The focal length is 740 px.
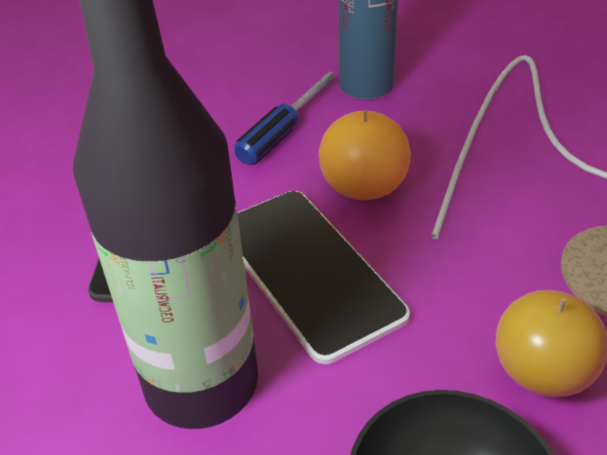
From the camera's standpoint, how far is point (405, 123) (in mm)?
682

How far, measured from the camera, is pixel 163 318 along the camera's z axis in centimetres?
38.7

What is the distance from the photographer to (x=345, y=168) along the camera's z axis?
0.57 m

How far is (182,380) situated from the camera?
1.396ft

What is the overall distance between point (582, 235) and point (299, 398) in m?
0.25

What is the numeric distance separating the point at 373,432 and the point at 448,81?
41.1 centimetres

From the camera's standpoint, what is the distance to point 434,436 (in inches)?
17.35

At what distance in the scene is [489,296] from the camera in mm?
530

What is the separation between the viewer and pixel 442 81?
72.9 centimetres

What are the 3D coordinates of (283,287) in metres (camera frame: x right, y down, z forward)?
(-0.015, 0.043, 0.532)

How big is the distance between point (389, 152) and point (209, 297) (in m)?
0.23

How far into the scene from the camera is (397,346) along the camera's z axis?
0.50m

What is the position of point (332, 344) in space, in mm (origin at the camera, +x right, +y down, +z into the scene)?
(19, 77, 494)

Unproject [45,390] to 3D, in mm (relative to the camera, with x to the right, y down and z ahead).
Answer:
(-169, 107, 486)

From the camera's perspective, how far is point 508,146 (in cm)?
65.1

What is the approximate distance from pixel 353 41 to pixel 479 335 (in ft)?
0.98
